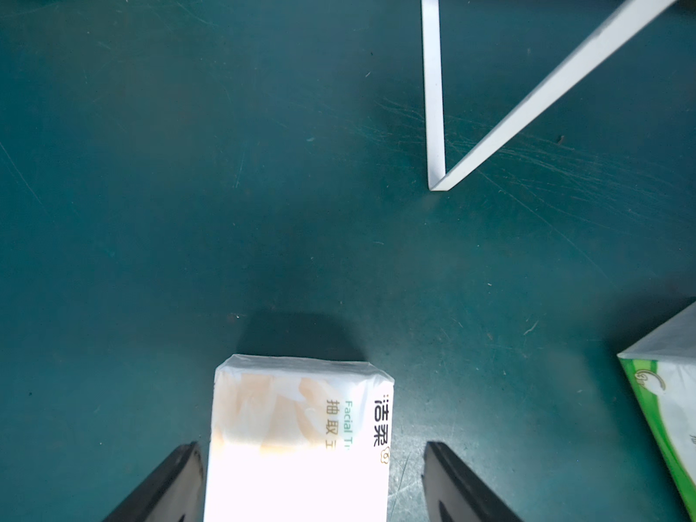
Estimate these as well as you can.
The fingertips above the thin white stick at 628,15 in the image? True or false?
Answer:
false
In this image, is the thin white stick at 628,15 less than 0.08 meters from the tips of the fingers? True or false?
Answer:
false
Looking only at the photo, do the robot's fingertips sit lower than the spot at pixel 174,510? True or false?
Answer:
false
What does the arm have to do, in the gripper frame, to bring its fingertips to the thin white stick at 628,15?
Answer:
right: 0.081 meters; up: 0.110 meters; forward: 0.033 meters
